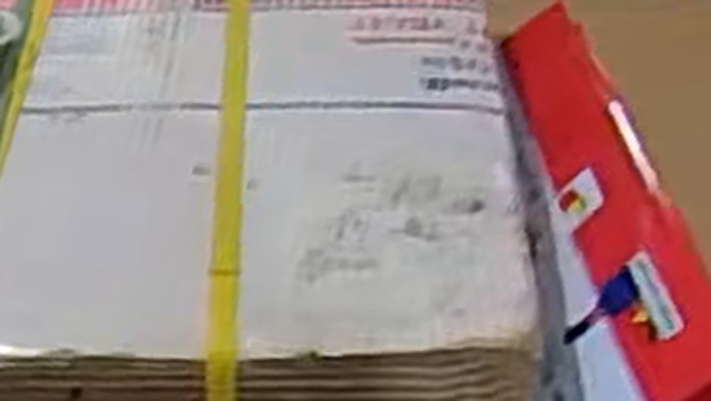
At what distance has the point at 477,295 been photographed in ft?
2.035

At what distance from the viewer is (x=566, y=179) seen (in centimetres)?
76.0

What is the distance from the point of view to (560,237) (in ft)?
2.390

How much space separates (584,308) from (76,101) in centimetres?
26.0

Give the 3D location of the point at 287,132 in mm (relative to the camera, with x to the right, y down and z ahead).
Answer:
(-31, -31, 704)

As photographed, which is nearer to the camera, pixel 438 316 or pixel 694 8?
pixel 438 316

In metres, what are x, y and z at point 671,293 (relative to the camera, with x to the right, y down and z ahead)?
(0.131, 0.039, 0.653)

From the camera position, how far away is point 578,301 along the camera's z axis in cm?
70.0

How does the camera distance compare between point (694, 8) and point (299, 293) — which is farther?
point (694, 8)

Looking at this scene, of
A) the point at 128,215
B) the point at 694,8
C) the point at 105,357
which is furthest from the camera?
the point at 694,8

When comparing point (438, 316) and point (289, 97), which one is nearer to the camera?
point (438, 316)

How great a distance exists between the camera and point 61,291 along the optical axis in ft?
2.054

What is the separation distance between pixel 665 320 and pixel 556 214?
0.349 feet

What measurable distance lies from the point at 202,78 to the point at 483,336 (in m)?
0.219

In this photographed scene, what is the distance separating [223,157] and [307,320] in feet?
0.382

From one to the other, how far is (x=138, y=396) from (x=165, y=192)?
0.349ft

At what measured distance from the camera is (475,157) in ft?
2.224

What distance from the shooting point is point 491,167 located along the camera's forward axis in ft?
2.193

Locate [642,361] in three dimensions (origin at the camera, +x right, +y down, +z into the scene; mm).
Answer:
(118, 67, 649)

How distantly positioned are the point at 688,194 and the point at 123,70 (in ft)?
1.531

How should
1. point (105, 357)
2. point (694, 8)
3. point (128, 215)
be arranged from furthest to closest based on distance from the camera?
point (694, 8) > point (128, 215) > point (105, 357)

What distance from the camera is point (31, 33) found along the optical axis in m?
0.766

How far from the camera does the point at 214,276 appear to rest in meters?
0.629
